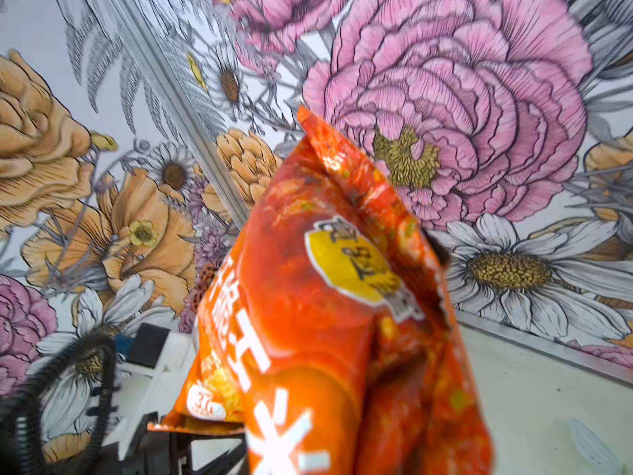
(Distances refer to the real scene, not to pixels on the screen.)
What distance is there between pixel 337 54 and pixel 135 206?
1.622 ft

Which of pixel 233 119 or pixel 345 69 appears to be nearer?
pixel 345 69

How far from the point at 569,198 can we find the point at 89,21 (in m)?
0.76

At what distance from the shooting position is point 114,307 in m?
0.56

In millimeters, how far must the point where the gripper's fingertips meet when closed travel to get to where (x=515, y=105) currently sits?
341

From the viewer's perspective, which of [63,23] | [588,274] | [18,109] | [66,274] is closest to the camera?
[588,274]

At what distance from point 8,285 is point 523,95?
2.538ft

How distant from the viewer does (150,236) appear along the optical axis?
59.7cm

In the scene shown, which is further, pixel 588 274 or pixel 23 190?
pixel 23 190

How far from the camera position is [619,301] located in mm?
358

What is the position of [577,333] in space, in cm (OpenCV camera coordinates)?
(40.5, 14.0, 42.5)

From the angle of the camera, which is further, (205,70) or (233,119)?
(233,119)

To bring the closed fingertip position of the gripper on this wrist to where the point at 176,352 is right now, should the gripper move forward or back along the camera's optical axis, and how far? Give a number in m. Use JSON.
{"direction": "forward", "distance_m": 0.125}

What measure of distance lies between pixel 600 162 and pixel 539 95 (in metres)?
0.09

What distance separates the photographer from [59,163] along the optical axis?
45.5 centimetres

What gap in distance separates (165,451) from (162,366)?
55 mm

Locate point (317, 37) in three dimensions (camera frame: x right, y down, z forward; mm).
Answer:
(0, -239, 356)

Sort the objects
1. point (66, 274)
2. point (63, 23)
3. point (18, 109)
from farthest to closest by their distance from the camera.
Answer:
point (66, 274)
point (63, 23)
point (18, 109)

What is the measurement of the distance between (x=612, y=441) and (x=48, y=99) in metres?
0.96

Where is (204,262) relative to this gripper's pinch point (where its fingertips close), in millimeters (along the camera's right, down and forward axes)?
(-309, 13, 633)

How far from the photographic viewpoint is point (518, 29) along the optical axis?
25.7cm

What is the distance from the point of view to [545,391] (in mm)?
408

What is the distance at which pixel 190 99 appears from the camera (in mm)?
585

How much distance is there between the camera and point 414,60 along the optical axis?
315mm

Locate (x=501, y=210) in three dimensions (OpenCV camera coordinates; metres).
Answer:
(0.243, -0.032, 0.366)

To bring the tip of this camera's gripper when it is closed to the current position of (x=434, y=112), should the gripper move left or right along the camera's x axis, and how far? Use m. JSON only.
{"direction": "right", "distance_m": 0.147}

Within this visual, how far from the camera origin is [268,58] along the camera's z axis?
417 mm
